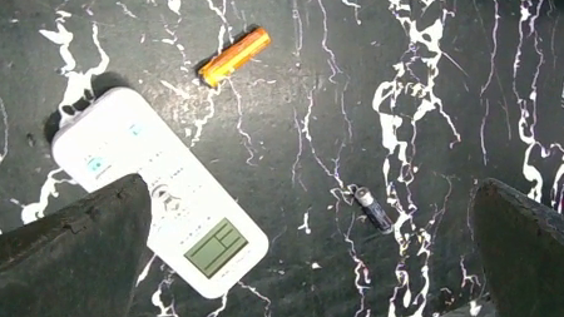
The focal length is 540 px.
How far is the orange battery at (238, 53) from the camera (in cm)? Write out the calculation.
True size ≈ 4.3 cm
Endpoints: (204, 81), (265, 31)
Apparent size = √((265 - 204)² + (81 - 31)²) = 79 px
Depth = focal length · true size / apparent size = 540 · 4.3 / 79 = 29.4 cm
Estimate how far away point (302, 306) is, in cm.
37.5
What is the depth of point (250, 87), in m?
0.310
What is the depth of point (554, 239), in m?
0.099
